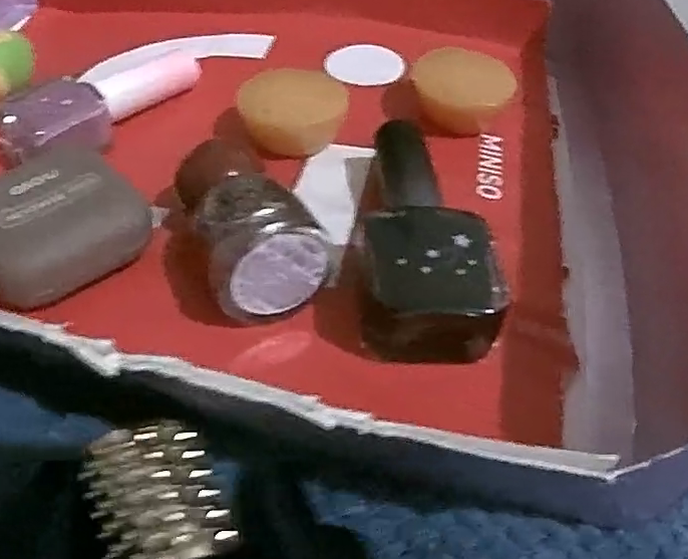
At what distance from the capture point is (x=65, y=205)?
150mm

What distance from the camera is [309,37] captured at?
0.259 m

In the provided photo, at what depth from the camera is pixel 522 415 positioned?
5.60 inches

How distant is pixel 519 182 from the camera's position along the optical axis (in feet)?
0.654

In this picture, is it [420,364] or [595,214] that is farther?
[595,214]

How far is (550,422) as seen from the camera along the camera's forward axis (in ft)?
0.465

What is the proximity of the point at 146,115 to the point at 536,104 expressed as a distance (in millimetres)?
151

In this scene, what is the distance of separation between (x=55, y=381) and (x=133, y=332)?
0.024m

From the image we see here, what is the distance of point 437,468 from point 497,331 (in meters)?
0.044

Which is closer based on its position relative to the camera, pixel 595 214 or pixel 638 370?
pixel 638 370

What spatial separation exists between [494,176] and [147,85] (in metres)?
0.126

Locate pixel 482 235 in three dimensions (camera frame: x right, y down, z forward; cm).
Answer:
(3.5, -1.1, 15.1)

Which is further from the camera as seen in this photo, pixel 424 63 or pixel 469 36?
pixel 469 36

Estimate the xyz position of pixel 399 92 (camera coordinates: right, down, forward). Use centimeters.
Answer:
(2.4, -7.2, 23.2)

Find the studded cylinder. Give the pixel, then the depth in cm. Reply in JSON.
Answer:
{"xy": [161, 500], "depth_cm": 10.0}

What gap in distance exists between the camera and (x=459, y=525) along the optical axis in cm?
12.4

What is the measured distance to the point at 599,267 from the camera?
17.8cm

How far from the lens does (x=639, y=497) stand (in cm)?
10.6
